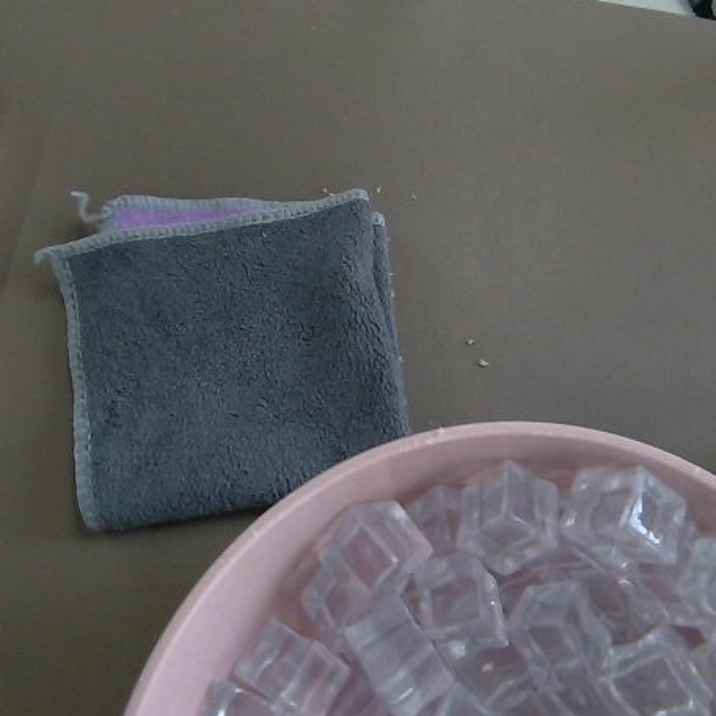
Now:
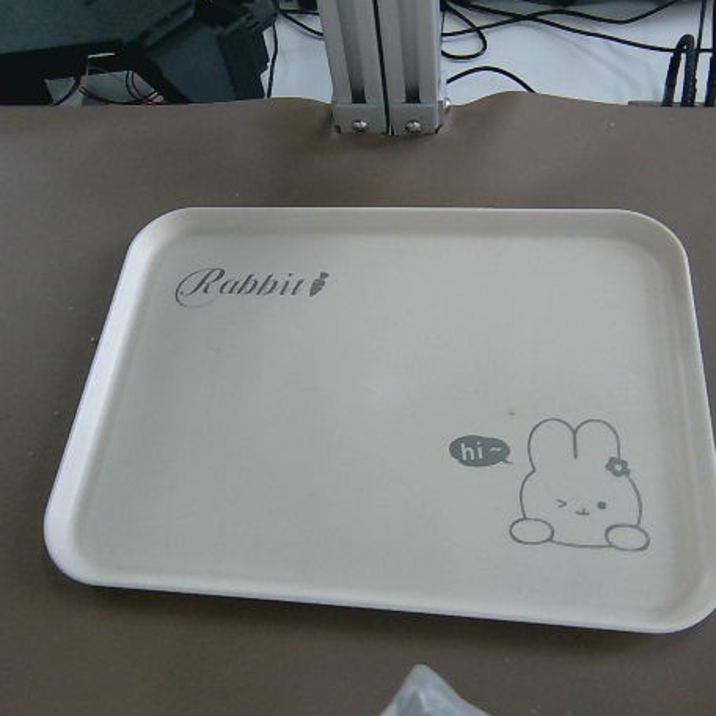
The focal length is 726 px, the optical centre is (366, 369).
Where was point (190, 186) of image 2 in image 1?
out of view
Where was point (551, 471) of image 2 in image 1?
out of view
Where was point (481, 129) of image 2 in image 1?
out of view
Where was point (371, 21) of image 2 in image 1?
out of view
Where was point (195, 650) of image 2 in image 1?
out of view
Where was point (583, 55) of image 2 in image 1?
out of view
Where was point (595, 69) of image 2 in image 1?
out of view
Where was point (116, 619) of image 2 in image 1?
out of view
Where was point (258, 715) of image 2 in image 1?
out of view
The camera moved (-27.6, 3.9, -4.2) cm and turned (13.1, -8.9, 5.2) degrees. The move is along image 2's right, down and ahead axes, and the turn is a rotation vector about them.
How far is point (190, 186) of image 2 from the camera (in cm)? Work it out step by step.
Match in image 1: out of view, so can't triangulate
Depth by eye ≈ 45.5 cm
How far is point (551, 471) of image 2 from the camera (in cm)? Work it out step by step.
Match in image 1: out of view, so can't triangulate
Depth by eye ≈ 34.1 cm
